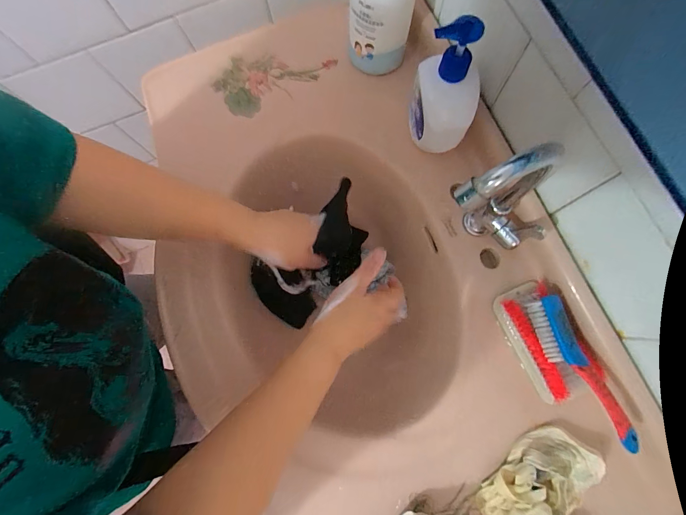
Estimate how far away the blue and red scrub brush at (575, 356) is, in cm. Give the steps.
Edges: (540, 294), (632, 453)
Physical size parallel to the image plane ≈ 19.1 cm
Size in pixels = √((632 − 540)² + (453 − 294)²) = 184 px
Focal length ≈ 320 px
Depth = focal length × physical size ÷ size in pixels = 320 × 19.1 ÷ 184 = 33.2 cm
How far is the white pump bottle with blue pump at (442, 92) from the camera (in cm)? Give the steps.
Edges: (462, 15), (434, 153)
Physical size parallel to the image plane ≈ 16.6 cm
Size in pixels = √((462 − 434)² + (153 − 15)²) = 141 px
Depth = focal length × physical size ÷ size in pixels = 320 × 16.6 ÷ 141 = 37.7 cm
